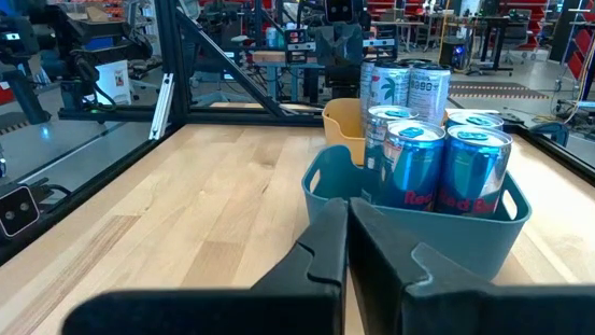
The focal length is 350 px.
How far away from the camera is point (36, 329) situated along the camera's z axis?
29.3cm

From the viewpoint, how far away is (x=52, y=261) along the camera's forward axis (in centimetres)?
36.8

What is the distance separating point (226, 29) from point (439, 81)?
2.90 m

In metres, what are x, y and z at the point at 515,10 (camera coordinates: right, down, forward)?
(2.854, -2.053, 4.328)

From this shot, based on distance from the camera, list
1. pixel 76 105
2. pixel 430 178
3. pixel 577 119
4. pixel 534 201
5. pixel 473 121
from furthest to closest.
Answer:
pixel 577 119
pixel 76 105
pixel 534 201
pixel 473 121
pixel 430 178

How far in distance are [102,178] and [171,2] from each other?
1.274 ft

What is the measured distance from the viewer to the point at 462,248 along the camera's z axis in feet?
0.93

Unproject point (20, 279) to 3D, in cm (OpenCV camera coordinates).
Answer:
(-26.2, 10.6, 34.4)

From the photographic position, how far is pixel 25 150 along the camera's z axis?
8.639ft

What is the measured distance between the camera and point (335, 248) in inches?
2.88

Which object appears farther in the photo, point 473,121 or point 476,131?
point 473,121

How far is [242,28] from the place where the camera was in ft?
10.69

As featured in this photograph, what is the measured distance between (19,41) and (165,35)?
250 mm

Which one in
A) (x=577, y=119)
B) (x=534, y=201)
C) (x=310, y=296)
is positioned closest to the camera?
(x=310, y=296)

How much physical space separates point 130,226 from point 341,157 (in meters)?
0.26

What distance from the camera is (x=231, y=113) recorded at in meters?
0.80

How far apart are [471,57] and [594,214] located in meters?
5.10

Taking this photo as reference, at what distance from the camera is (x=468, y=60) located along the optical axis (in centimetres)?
469.4

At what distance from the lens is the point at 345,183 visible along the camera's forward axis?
1.403 ft

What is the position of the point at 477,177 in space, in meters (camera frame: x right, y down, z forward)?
(0.144, 0.008, 0.272)

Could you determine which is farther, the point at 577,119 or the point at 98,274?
the point at 577,119

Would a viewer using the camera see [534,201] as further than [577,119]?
No

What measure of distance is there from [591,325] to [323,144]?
0.63 metres
